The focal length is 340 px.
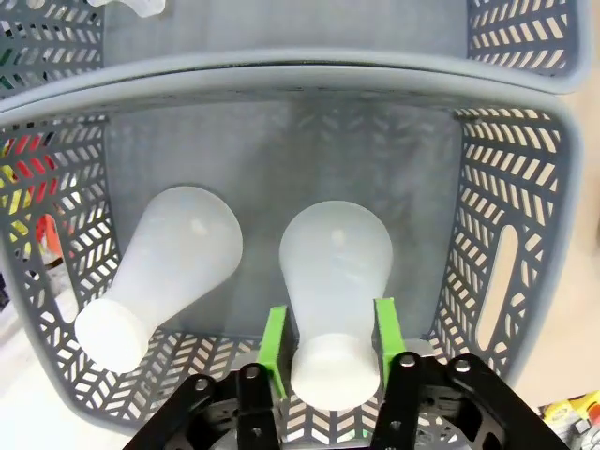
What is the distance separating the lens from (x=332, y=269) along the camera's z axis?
0.626 feet

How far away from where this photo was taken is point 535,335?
0.139m

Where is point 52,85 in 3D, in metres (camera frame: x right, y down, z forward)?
(-0.109, -0.064, 0.111)

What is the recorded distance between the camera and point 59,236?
0.202m

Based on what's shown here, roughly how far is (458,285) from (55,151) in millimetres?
310

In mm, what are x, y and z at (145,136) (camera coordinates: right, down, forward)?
(-123, -74, 242)

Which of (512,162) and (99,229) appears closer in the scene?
(512,162)

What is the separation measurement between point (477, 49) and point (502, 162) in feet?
0.275

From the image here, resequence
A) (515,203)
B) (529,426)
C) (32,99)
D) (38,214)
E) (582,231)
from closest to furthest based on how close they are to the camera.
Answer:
(529,426)
(32,99)
(515,203)
(38,214)
(582,231)

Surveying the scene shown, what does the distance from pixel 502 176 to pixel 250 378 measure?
6.71 inches

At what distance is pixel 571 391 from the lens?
320 millimetres

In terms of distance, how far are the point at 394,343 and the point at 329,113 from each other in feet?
0.551

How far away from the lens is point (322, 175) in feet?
0.798

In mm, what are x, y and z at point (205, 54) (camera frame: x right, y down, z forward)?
(-35, -63, 108)

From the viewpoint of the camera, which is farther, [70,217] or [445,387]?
[70,217]

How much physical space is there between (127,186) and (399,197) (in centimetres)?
21.9

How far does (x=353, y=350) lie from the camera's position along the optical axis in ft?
0.417

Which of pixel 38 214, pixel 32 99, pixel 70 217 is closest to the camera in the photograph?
pixel 32 99

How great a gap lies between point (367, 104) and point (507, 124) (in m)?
0.099

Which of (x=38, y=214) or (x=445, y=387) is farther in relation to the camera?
(x=38, y=214)

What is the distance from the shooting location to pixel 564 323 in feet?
0.922

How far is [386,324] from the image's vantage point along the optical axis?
12.2cm

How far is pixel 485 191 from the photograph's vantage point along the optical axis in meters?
0.196
